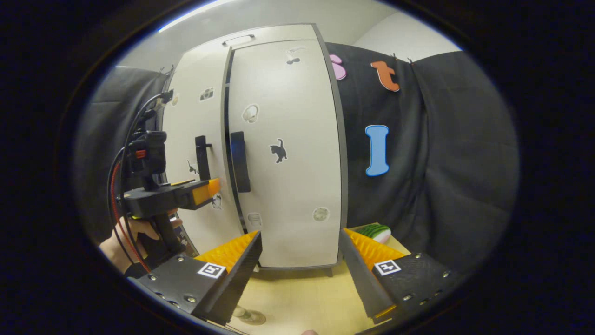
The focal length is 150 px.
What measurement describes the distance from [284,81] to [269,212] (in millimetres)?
366

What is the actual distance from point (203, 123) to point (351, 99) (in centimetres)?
66.8

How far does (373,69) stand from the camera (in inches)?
22.48

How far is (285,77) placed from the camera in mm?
290

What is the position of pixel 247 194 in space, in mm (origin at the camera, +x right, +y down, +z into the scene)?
(-121, 65, 343)

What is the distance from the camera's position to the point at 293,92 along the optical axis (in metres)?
0.298

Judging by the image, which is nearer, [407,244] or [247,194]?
[247,194]

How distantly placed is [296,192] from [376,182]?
1.887 ft

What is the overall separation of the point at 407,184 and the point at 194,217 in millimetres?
1033

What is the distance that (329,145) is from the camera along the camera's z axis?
0.321 metres

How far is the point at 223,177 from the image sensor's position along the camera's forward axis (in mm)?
297

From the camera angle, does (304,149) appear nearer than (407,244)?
Yes

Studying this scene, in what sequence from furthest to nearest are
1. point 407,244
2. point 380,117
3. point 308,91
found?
point 407,244, point 380,117, point 308,91

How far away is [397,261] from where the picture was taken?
2.50 inches

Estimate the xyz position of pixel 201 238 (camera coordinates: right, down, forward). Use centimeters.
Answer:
(-30.6, 24.3, 35.0)

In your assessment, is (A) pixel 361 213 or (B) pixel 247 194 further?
(A) pixel 361 213

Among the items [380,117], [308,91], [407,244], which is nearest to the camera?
[308,91]

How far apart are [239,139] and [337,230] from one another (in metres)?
0.352

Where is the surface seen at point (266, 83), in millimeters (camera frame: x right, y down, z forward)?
(-75, -238, 292)

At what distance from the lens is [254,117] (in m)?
0.308

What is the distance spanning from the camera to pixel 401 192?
72.7 cm

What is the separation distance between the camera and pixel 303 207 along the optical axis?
1.148 feet

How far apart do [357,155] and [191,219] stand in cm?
75.7
